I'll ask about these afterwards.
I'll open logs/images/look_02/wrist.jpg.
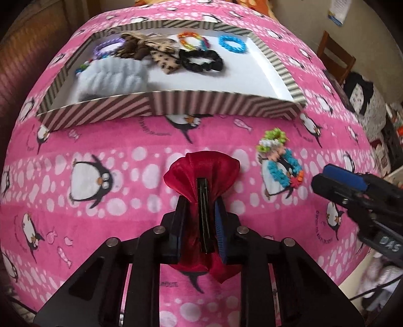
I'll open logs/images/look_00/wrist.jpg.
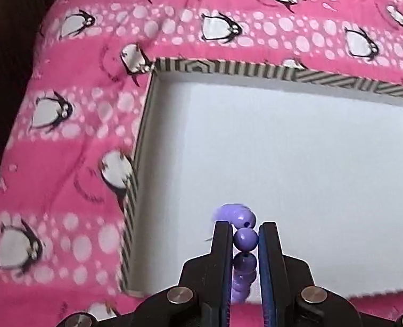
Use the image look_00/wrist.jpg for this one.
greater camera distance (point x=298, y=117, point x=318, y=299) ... point x=298, y=117
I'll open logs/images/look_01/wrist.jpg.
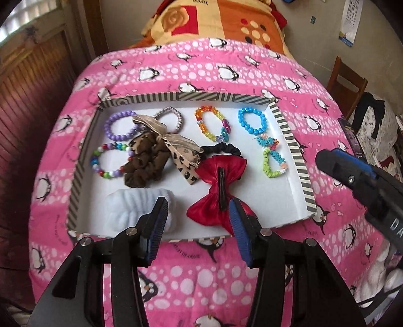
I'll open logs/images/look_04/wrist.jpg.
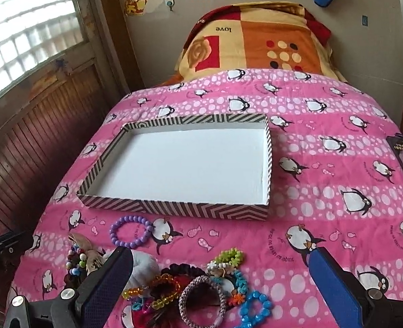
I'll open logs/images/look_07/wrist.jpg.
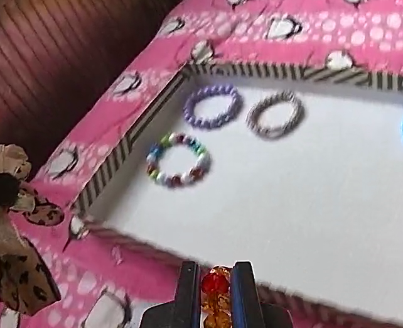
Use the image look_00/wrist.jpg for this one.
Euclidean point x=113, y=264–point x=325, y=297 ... 8.7 inches
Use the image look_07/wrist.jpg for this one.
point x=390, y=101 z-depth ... 13.4 inches
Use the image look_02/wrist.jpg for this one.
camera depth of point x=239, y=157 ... 5.9 inches
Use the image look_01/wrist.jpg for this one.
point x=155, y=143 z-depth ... 8.4 inches
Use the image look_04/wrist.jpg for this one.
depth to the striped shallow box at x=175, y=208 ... 11.0 inches
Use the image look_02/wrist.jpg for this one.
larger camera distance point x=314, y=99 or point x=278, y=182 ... point x=314, y=99
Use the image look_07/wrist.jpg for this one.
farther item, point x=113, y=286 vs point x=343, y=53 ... point x=343, y=53
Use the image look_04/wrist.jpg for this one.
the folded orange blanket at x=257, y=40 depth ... 23.8 inches
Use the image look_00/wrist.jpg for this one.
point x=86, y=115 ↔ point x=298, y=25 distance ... 11.2 inches
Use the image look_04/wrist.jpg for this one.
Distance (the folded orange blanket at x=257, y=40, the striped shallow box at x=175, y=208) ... 24.5 inches
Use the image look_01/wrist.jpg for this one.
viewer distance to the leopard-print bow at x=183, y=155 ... 7.6 inches
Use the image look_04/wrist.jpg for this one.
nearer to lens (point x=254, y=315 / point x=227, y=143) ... point x=254, y=315
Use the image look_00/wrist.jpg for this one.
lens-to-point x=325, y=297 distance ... 2.7 inches
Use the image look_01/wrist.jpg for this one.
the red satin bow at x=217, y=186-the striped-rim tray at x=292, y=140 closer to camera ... the red satin bow
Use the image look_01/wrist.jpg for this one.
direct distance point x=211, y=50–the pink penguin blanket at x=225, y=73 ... 4.1 inches
